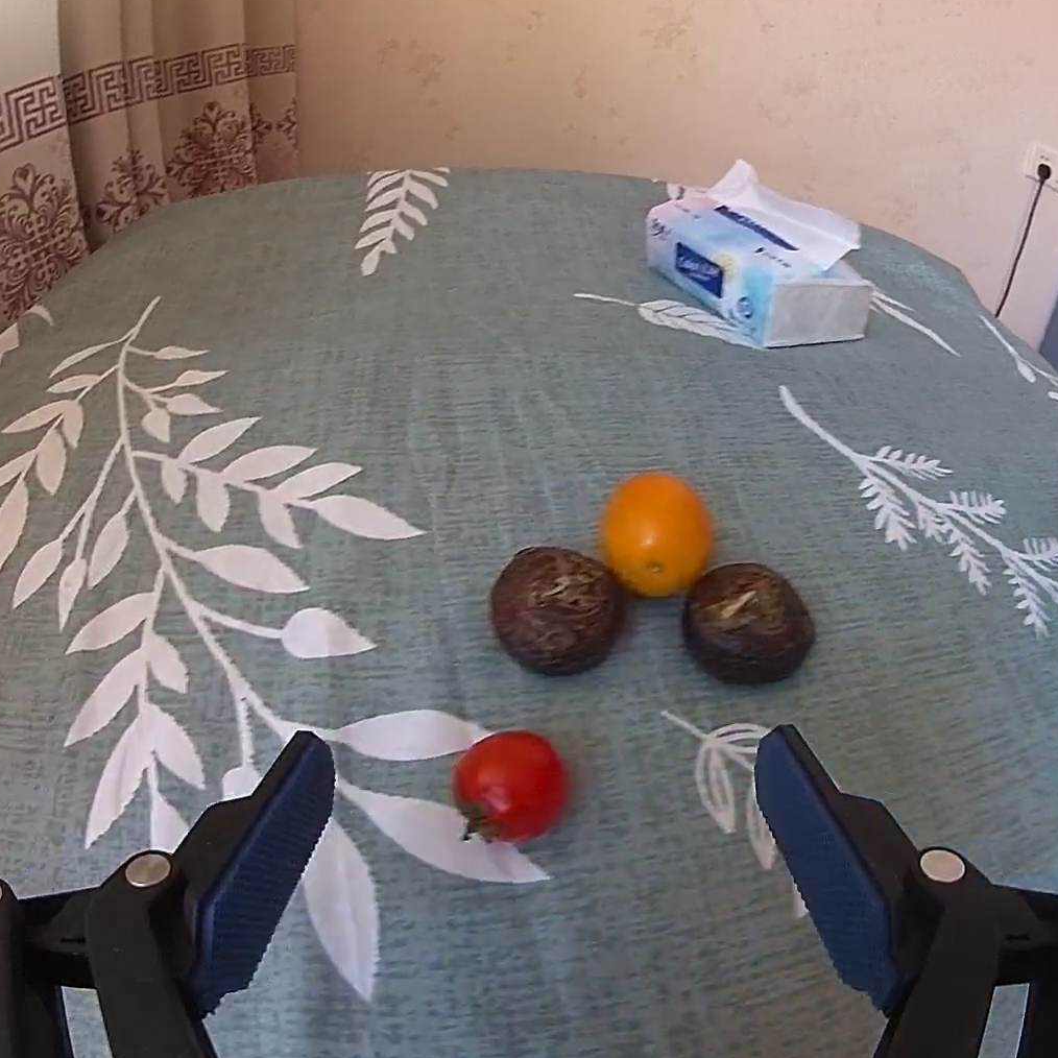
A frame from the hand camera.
<question>If a gripper can open just wide enough to grasp the tissue box at (704, 245), can it open wide enough to grasp the small red tomato at (507, 782)?</question>
<answer>Yes.</answer>
<question>Would the small red tomato at (507, 782) take up less room on the table than the tissue box at (704, 245)?</question>
<answer>Yes.</answer>
